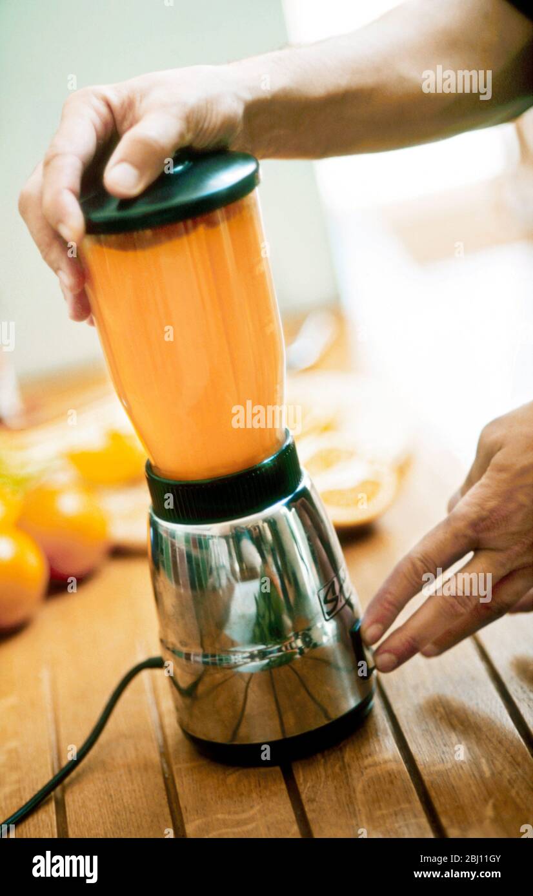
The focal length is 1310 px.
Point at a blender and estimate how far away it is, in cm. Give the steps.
Location: (223, 468)
Opposite edges: (170, 160), (286, 755)
Span in pixels = √((286 − 170)² + (755 − 160)²) = 606 px
True span ≈ 37.3 cm
Depth = focal length × true span / span in pixels = 1310 × 37.3 / 606 = 80.6 cm
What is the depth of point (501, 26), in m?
0.985
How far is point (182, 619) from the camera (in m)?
0.828
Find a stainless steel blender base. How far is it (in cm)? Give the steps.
Location: (260, 629)
Opposite edges: (239, 519), (284, 755)
Span in pixels = √((284 − 239)² + (755 − 519)²) = 240 px
True span ≈ 15.1 cm
Depth = focal length × true span / span in pixels = 1310 × 15.1 / 240 = 82.4 cm
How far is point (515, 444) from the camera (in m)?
0.818
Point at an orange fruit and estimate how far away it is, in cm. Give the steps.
Location: (347, 479)
Opposite edges: (306, 438), (382, 512)
Span in pixels = √((382 − 306)² + (512 − 438)²) = 106 px
True span ≈ 8.8 cm
Depth = focal length × true span / span in pixels = 1310 × 8.8 / 106 = 108.8 cm
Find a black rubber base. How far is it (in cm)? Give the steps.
Location: (285, 743)
Opposite edges: (204, 755), (368, 712)
Span in pixels = √((368 − 204)² + (755 − 712)²) = 170 px
True span ≈ 10.8 cm
Depth = focal length × true span / span in pixels = 1310 × 10.8 / 170 = 83.2 cm
